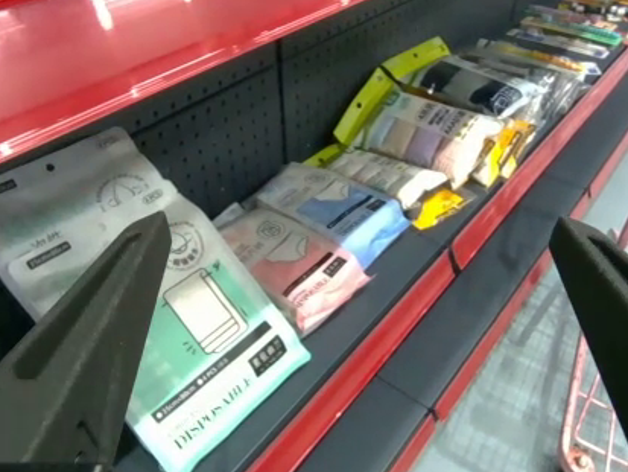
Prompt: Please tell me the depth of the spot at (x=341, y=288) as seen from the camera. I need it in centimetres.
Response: 57.5 cm.

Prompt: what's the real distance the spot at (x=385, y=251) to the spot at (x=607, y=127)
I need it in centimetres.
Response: 126.9 cm.

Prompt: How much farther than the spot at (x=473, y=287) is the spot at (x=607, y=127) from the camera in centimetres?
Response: 42.2 cm.

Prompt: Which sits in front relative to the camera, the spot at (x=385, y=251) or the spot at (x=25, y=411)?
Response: The spot at (x=25, y=411).

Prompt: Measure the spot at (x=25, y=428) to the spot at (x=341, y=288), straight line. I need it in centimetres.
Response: 50.8 cm.

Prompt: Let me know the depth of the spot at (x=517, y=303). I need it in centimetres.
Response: 109.6 cm.

